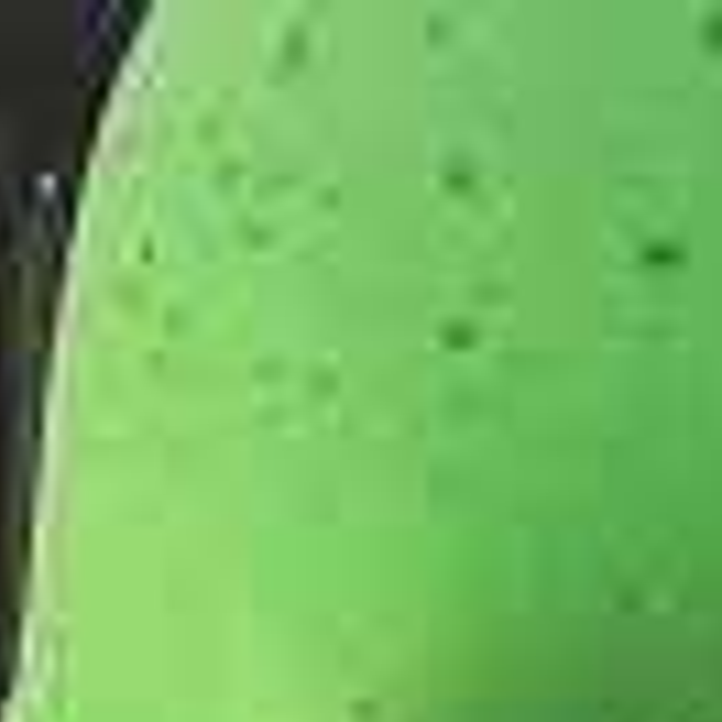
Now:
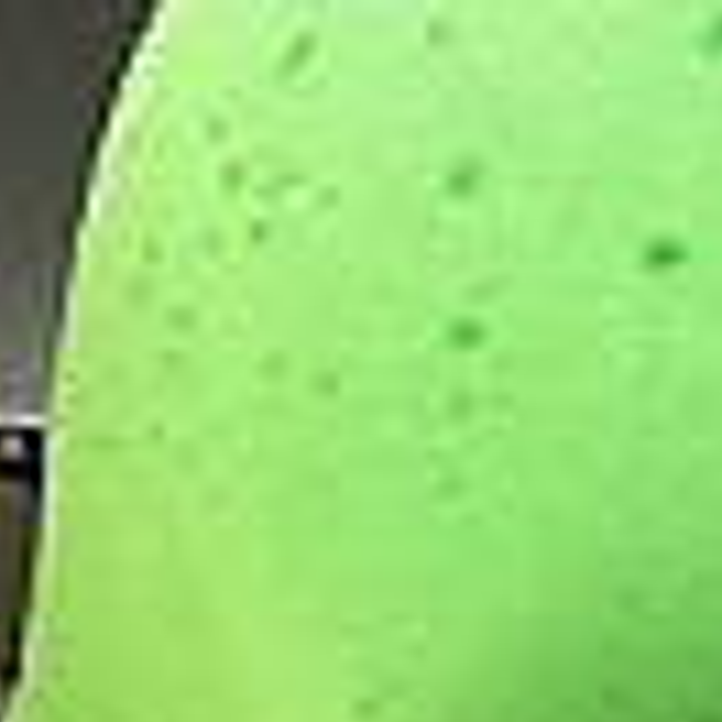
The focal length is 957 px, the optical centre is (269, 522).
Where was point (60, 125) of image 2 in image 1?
out of view
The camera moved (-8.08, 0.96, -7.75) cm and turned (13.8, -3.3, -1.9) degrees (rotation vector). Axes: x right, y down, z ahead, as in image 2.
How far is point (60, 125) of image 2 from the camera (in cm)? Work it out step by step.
In image 1: out of view, so can't triangulate
Depth: about 46.1 cm
